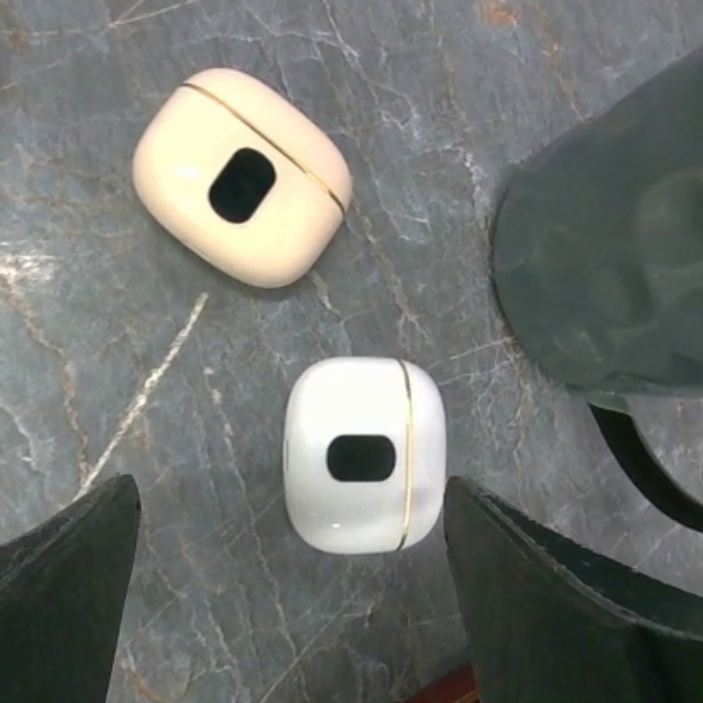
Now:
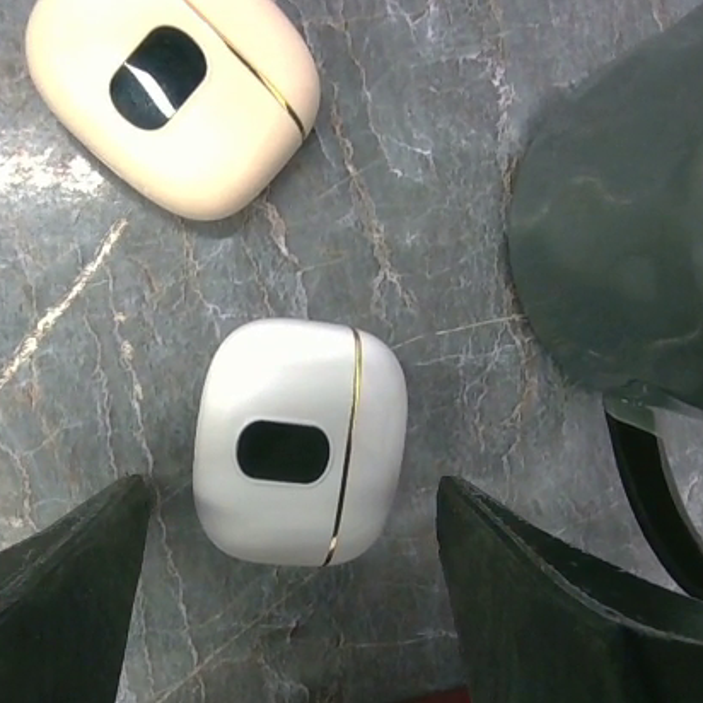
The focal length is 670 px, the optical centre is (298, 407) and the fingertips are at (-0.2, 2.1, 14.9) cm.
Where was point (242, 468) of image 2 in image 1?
[332, 474]
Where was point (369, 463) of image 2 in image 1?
[424, 460]
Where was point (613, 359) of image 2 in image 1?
[592, 359]
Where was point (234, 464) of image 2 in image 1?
[325, 473]
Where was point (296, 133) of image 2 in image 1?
[339, 215]
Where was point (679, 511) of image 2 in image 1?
[658, 467]
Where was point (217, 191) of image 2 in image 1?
[285, 265]
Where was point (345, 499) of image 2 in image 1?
[410, 490]
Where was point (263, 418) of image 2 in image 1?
[344, 433]
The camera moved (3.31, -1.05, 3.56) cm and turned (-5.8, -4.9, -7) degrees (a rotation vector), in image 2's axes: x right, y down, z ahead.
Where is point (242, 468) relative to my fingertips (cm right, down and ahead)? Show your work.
Same point in image 1: (332, 474)
Lens distortion: small
Corrected for the turn = (332, 474) rotated by (5.8, 4.9, 7) degrees = (385, 413)
Disparity in x = 385 - 242 = 143 px
Pixels from centre = 385 - 298 = 87 px
Depth = (focal length * move right - pixels from centre * move ahead) / disparity = (670 * 3.31 - 87 * 3.56) / 143 = (2217.7 - 309.72) / 143 = 1907.98 / 143 = 13.3 cm
Right of the camera = (x - centre x) * depth / focal length = (242 - 298) * 13.3 / 670 = -1.1 cm
Down from the camera = (y - centre y) * depth / focal length = (468 - 407) * 13.3 / 670 = 1.2 cm
Offset = (right, down, depth) - fingertips = (-1.1, 1.2, 13.3) - (-0.2, 2.1, 14.9) = (-0.9, -0.9, -1.6) cm
Would the fingertips close on that exact spot? maybe
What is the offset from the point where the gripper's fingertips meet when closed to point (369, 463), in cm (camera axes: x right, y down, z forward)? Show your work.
Same point in image 1: (424, 460)
Lens distortion: small
Corrected for the turn = (424, 460) rotated by (5.8, 4.9, 7) degrees = (480, 411)
Disparity in x = 480 - 369 = 111 px
Pixels from centre = 480 - 298 = 182 px
Depth = (focal length * move right - pixels from centre * move ahead) / disparity = (670 * 3.31 - 182 * 3.56) / 111 = (2217.7 - 647.92) / 111 = 1569.78 / 111 = 14.1 cm
Right of the camera = (x - centre x) * depth / focal length = (369 - 298) * 14.1 / 670 = 1.5 cm
Down from the camera = (y - centre y) * depth / focal length = (463 - 407) * 14.1 / 670 = 1.2 cm
Offset = (right, down, depth) - fingertips = (1.5, 1.2, 14.1) - (-0.2, 2.1, 14.9) = (1.7, -0.9, -0.8) cm
Would the fingertips close on that exact spot? maybe
